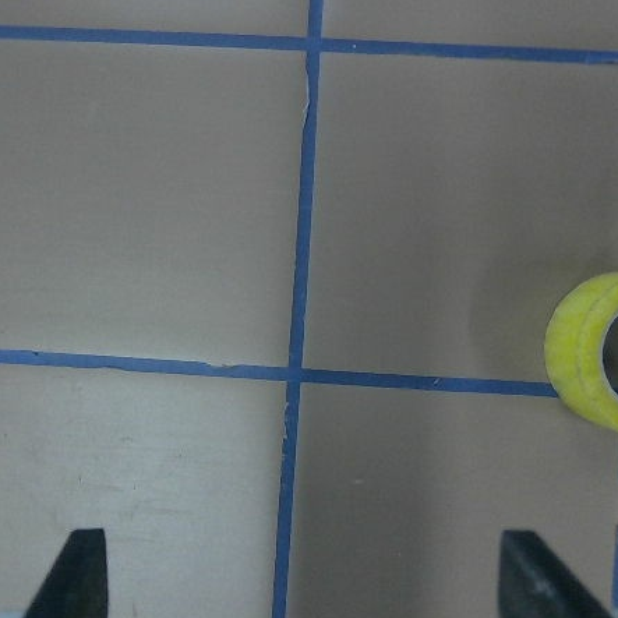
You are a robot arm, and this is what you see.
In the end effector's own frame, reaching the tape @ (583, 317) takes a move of 19.9 cm right, 2.9 cm up and 25.0 cm forward.
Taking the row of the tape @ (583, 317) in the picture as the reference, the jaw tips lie below it.
